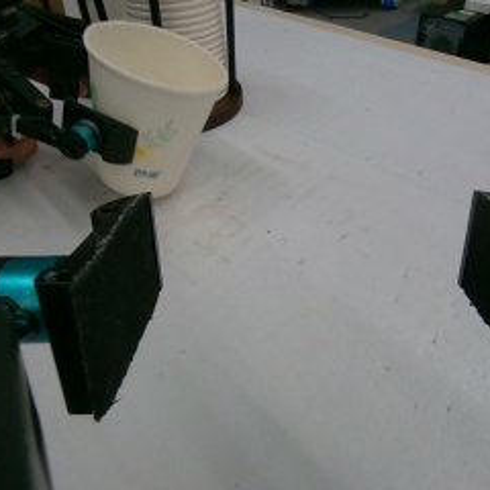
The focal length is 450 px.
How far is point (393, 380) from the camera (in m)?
0.193
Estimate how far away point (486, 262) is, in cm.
10.4
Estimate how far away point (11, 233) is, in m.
0.269
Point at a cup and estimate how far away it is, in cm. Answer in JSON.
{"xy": [156, 99], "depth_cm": 22.5}
